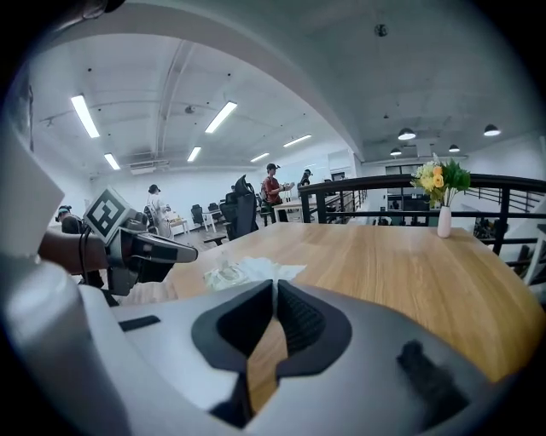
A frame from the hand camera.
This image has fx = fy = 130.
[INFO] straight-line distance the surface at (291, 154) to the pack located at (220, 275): 6.1 m
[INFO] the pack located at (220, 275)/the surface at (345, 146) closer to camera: the pack located at (220, 275)
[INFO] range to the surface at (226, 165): 5.9 m
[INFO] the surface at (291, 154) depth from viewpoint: 5.5 m
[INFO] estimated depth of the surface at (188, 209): 5.0 m
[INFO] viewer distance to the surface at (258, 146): 5.7 m
